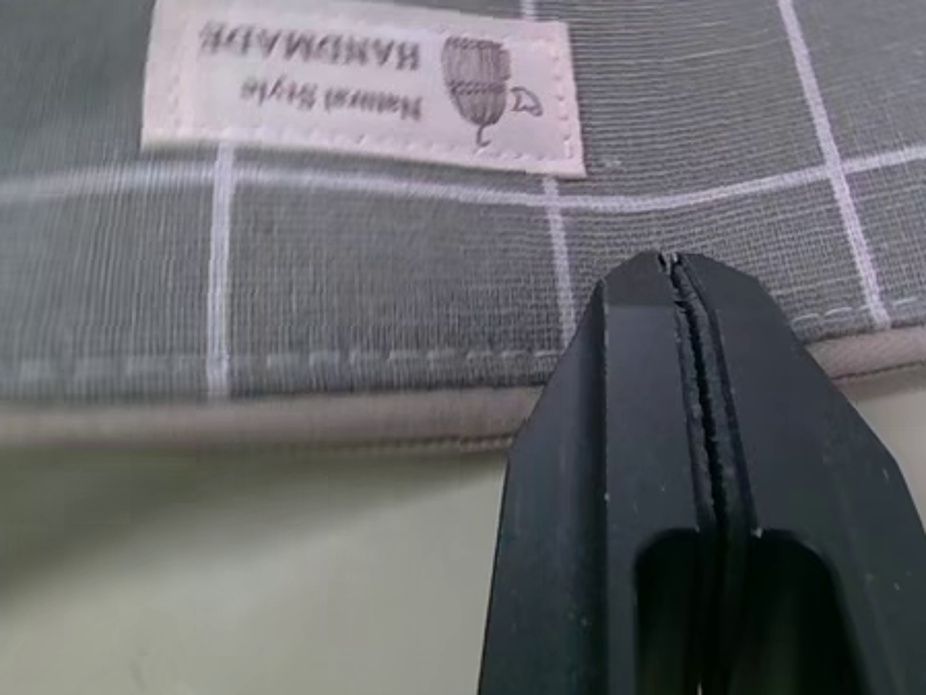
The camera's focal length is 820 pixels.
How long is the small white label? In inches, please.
2.1 inches, roughly.
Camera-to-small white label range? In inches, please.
The camera is 4.0 inches from the small white label.
